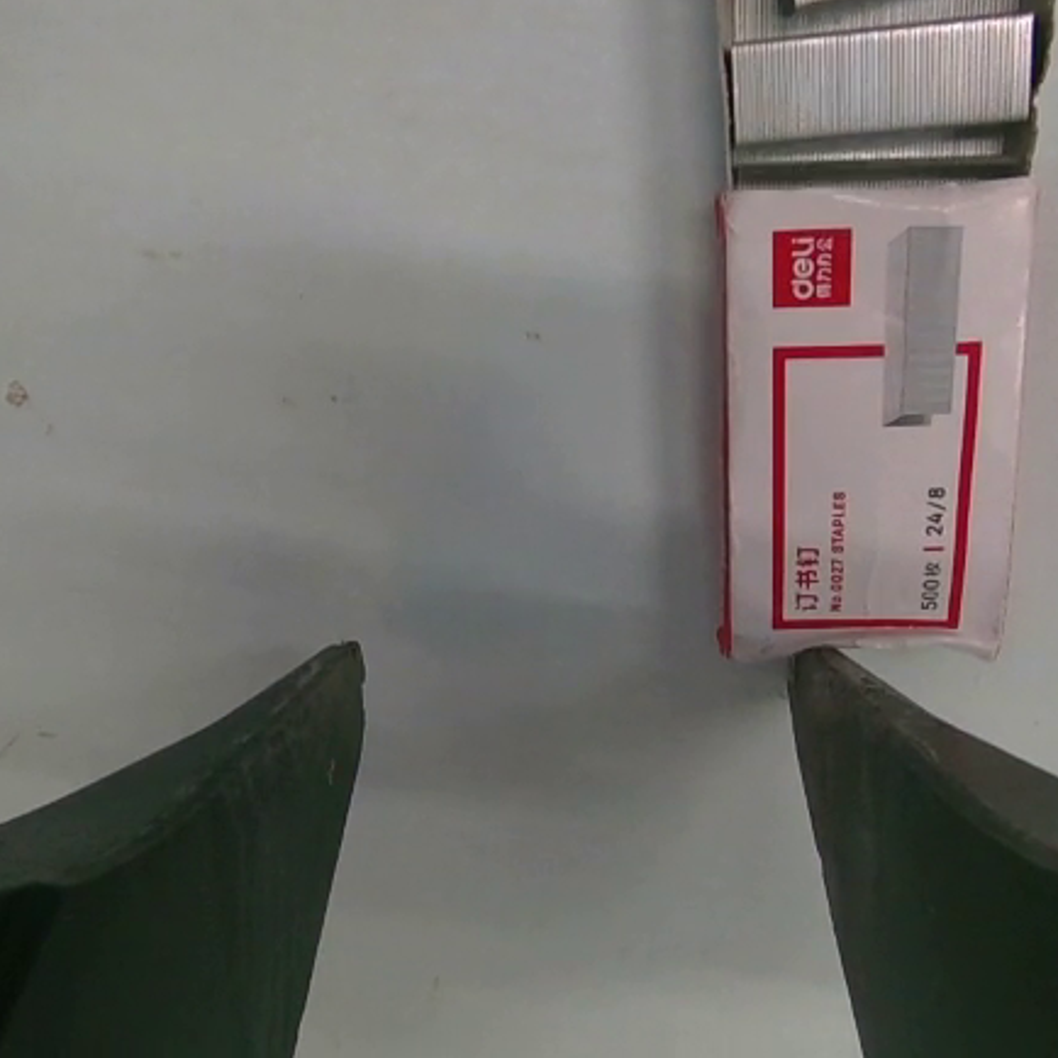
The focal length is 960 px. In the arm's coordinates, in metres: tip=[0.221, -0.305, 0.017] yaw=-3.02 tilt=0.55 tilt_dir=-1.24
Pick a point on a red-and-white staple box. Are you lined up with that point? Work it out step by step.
Red-and-white staple box: at (871, 425)
Where the gripper would land: (577, 583)
Offset right in the image ≈ 0.041 m
Offset up in the image ≈ 0.030 m
Image right, in the arm's axes = (cos(yaw), sin(yaw)) = (cos(-3.02), sin(-3.02)) = (-0.993, -0.121)
Image up, in the arm's axes = (-sin(yaw), cos(yaw)) = (0.121, -0.993)
Move = offset right × image right + offset up × image up = 0.041 × (-0.993, -0.121) + 0.030 × (0.121, -0.993) = (-0.037, -0.035) m
Goal = tip + move = (0.221, -0.305) + (-0.037, -0.035) = (0.184, -0.340) m
Distance to move = √((-0.037)² + (-0.035)²) = 0.051 m
Lined up (within 0.02 m)? 0.051 ≥ 0.02, so no
